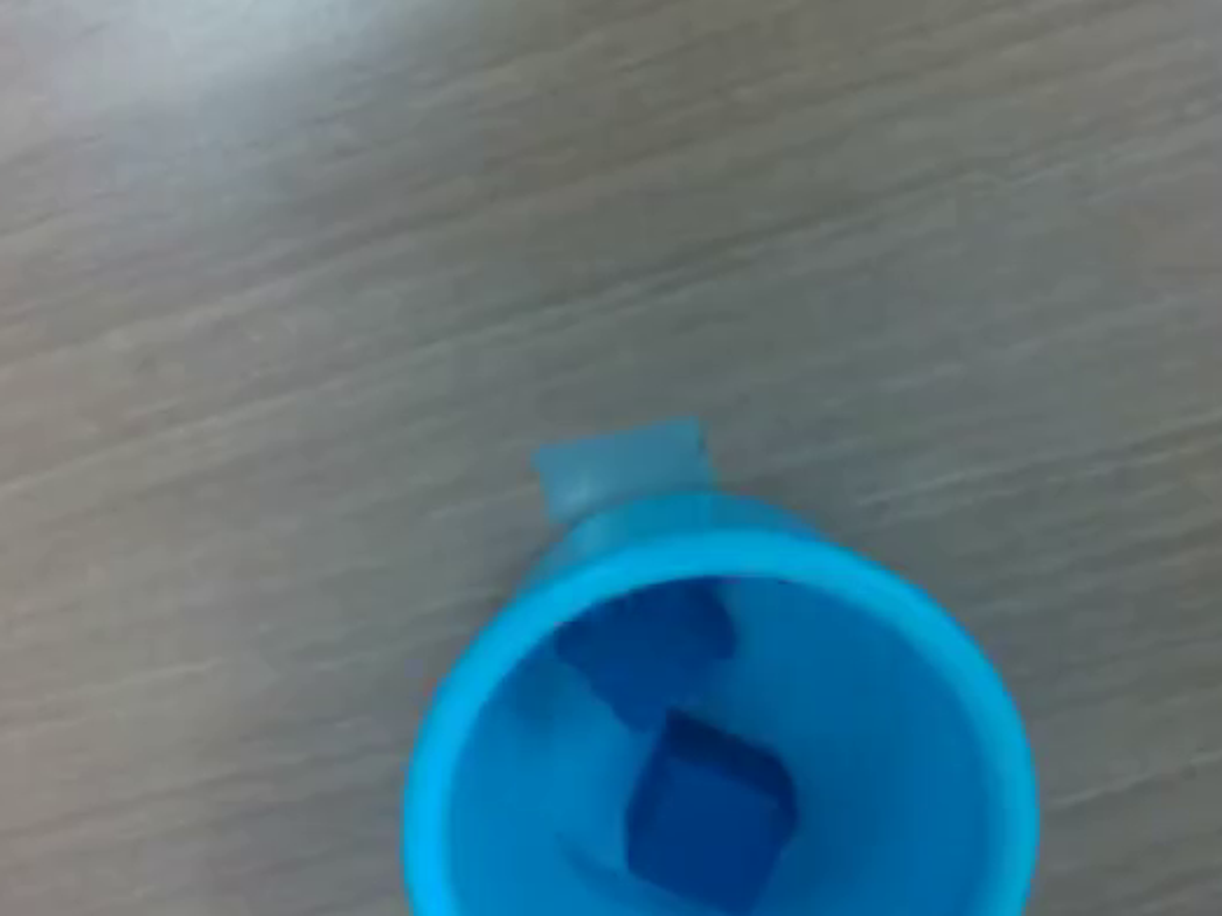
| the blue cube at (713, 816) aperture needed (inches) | 1.2 |
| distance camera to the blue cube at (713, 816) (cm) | 26.8 |
